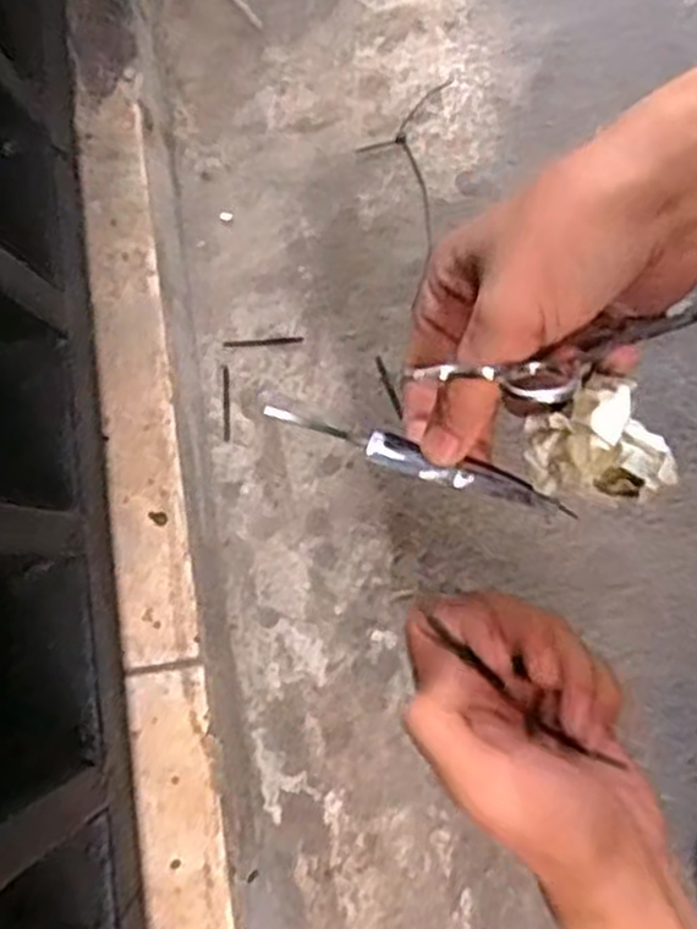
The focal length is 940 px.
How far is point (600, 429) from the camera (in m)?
0.327
